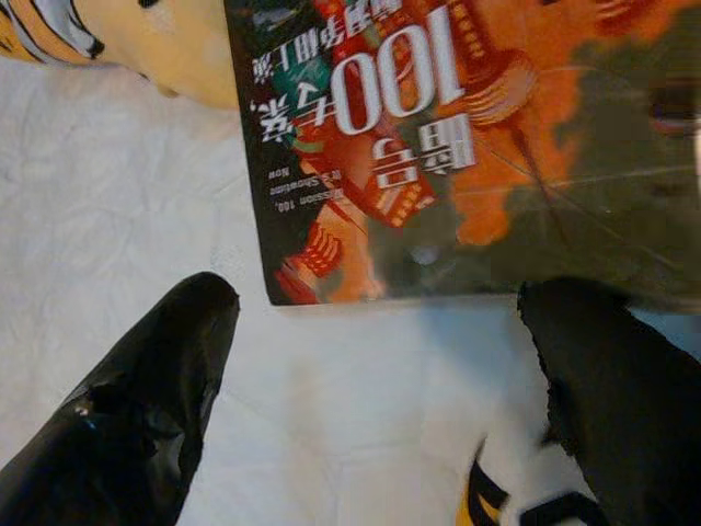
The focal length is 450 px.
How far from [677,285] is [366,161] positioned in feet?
0.271

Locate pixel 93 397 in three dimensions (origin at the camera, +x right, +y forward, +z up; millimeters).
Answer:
(-36, 62, -19)

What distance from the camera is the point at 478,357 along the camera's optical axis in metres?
0.128

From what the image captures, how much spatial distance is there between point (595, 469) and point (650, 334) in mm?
24

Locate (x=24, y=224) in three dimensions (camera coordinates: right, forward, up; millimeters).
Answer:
(-290, 392, 31)

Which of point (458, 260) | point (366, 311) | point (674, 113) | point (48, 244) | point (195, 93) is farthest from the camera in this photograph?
point (48, 244)

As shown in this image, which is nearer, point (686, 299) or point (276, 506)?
point (686, 299)

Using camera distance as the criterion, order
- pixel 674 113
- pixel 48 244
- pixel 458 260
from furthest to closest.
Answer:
pixel 48 244, pixel 458 260, pixel 674 113

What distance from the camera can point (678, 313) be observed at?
0.089m

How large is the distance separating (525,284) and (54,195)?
0.361m

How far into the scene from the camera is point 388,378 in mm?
144

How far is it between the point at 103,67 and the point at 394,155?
0.263 metres

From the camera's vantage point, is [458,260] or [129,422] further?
[458,260]

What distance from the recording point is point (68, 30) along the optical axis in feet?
0.819

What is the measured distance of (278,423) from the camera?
17.1 cm

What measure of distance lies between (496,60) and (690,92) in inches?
1.50

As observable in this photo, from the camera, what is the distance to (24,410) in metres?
0.350

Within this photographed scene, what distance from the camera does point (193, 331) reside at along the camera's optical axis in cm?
7.9

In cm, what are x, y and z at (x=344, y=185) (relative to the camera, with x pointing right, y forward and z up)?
(-0.2, 13.8, 2.3)

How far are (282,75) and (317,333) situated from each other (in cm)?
9.0

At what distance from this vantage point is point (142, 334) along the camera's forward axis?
0.074 meters

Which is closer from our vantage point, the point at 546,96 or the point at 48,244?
the point at 546,96

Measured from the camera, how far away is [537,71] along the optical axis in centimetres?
9.4
